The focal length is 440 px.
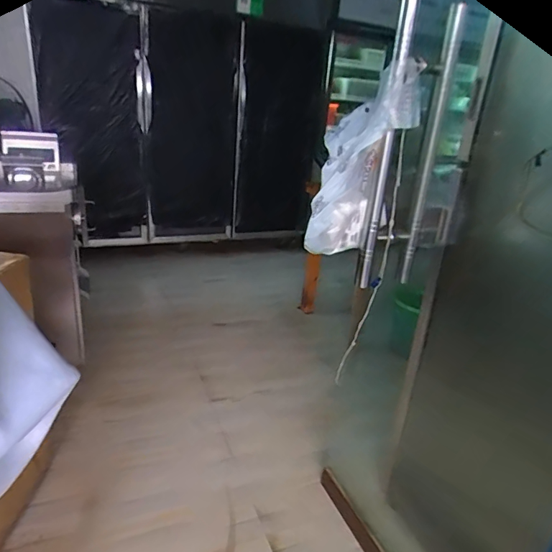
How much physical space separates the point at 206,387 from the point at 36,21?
1.826 m

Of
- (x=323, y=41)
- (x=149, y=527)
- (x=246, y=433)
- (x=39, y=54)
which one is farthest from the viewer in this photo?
(x=323, y=41)

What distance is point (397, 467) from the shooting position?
4.544 feet

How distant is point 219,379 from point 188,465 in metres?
0.468

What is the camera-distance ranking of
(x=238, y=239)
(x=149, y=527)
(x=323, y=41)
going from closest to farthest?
(x=149, y=527), (x=323, y=41), (x=238, y=239)

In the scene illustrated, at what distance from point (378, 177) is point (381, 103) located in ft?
0.455

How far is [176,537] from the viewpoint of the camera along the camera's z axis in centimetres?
116.6

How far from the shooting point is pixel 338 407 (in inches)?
65.91

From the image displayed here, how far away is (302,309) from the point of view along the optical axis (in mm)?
2435

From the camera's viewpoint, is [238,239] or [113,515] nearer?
[113,515]

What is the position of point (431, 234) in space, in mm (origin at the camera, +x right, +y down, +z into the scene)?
(380, -101, 1069)

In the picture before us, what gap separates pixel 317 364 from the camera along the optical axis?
1950 mm

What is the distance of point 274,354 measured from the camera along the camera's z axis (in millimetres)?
2067

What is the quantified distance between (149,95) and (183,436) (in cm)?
175.7

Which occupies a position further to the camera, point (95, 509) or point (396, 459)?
point (396, 459)

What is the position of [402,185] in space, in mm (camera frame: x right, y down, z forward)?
(270, -193, 936)

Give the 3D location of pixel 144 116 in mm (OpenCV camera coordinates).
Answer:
(-712, -864, 2366)

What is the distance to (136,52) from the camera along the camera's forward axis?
7.426ft

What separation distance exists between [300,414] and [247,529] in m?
0.523

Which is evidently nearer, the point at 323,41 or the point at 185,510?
the point at 185,510

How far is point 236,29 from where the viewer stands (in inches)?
89.94

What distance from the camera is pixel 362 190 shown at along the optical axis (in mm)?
864

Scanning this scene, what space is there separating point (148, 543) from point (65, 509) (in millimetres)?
269
